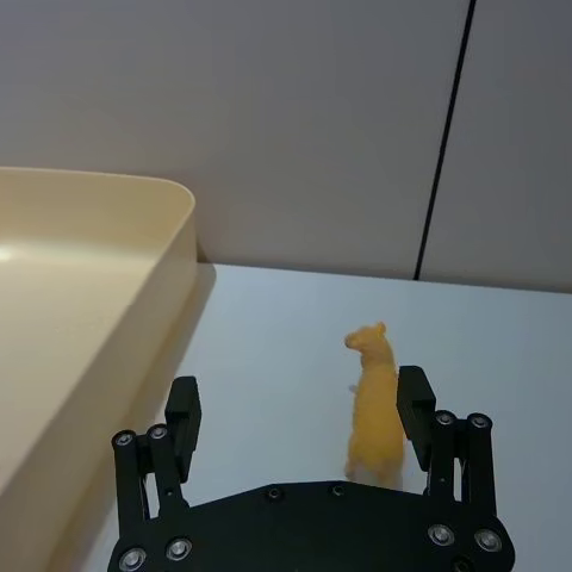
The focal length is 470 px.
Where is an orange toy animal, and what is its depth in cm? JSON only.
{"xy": [377, 441], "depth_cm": 22.8}
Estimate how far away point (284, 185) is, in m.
0.39
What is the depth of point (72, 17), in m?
0.33
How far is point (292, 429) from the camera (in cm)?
29.6
